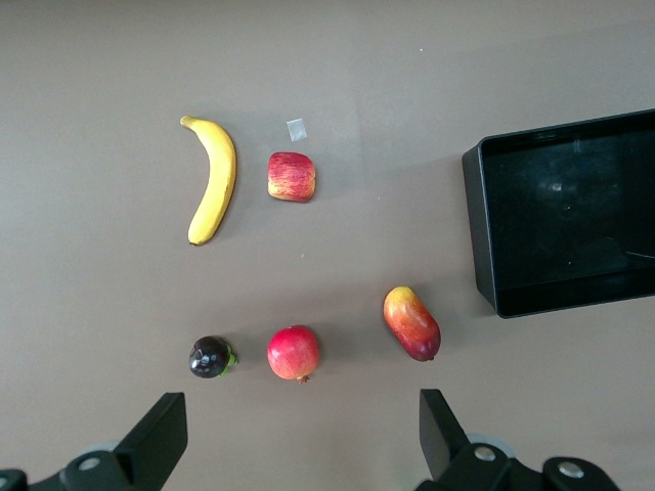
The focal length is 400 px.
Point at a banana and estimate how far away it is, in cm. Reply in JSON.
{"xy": [217, 142], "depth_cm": 57.1}
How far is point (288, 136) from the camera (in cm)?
59.8
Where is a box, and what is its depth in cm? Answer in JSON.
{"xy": [560, 196], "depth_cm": 60.2}
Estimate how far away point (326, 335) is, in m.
0.640
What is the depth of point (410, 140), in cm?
59.6
